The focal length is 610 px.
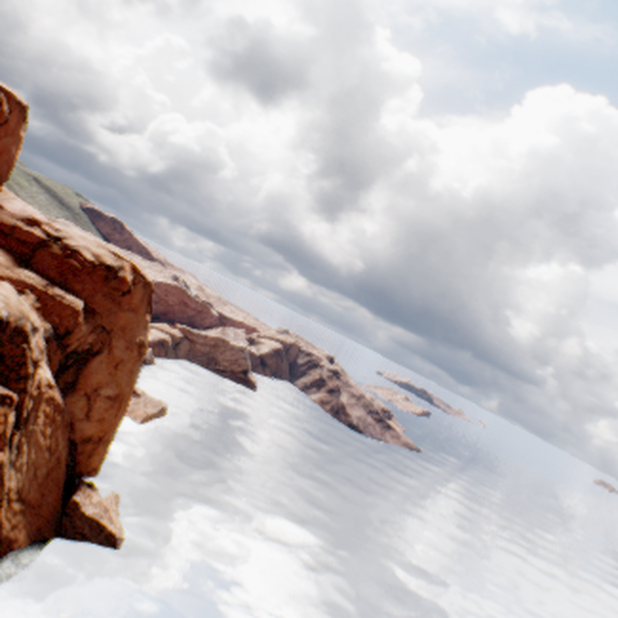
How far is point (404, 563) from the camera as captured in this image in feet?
262

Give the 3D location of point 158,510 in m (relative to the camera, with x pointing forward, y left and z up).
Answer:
(61.37, 14.02, -18.46)

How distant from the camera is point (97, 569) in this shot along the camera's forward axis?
1890 inches

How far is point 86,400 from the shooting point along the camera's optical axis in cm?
5693

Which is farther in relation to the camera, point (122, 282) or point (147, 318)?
point (147, 318)

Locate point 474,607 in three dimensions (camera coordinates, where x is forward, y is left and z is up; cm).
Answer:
(7738, -1999, -3487)

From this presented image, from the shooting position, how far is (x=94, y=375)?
57.4 meters

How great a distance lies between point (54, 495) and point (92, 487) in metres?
5.56

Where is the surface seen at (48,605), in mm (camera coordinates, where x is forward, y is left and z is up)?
(41945, 16235, -18180)

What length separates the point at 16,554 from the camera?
4475 centimetres

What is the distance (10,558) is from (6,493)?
4203 mm

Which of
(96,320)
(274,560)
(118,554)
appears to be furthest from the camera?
(274,560)

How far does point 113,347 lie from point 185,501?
18.4 meters

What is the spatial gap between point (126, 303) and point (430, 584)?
49.6m

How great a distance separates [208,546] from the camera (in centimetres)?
5946

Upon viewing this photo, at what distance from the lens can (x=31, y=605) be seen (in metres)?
41.2

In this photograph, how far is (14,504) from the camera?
45029 millimetres

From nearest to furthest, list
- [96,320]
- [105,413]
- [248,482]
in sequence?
[96,320], [105,413], [248,482]

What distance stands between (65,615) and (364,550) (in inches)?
1687

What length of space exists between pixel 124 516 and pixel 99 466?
22.8 ft

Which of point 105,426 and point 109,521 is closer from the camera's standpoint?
point 109,521

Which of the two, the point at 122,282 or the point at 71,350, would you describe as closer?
the point at 71,350

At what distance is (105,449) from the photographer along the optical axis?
61.8 meters
